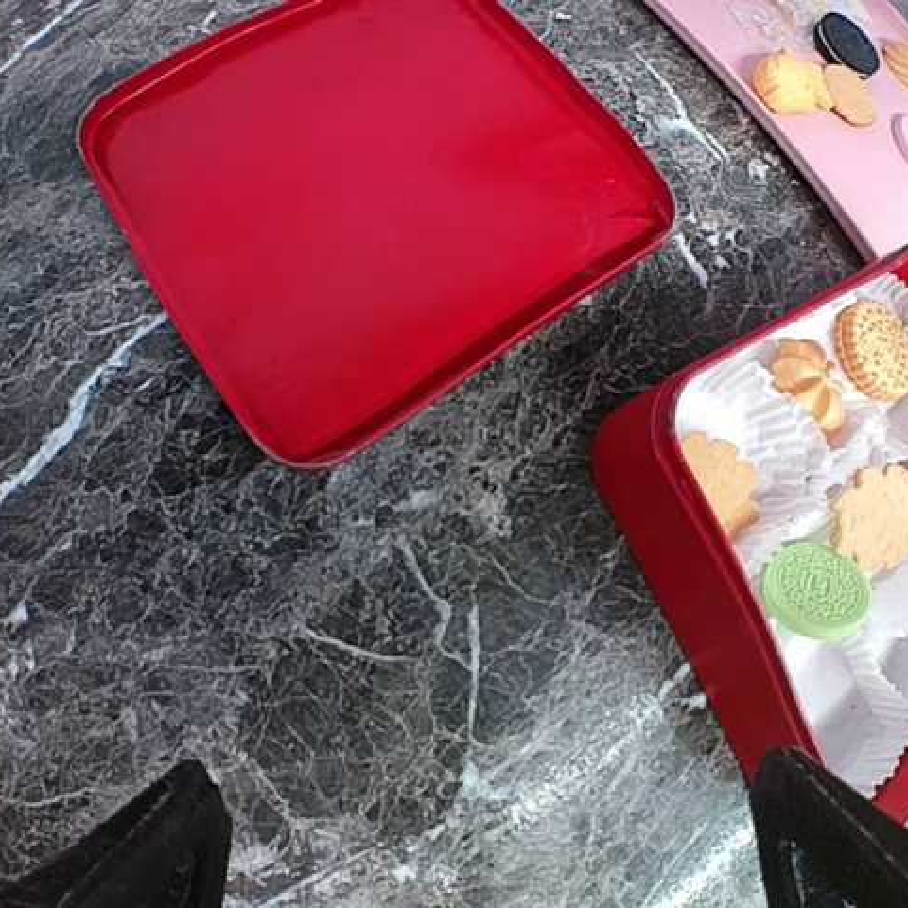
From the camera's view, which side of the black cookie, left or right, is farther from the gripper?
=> Right
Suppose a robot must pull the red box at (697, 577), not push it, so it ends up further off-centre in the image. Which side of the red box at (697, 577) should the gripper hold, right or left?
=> Right
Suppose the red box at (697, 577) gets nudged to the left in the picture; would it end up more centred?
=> Yes
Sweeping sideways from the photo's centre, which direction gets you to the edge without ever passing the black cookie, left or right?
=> Left
